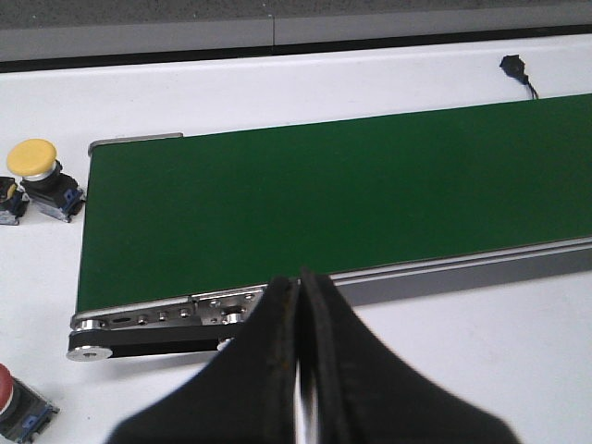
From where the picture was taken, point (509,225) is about 14.1 inches away.
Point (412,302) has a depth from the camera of 15.5 inches.
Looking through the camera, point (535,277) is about 16.1 inches away.
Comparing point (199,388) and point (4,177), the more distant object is point (4,177).
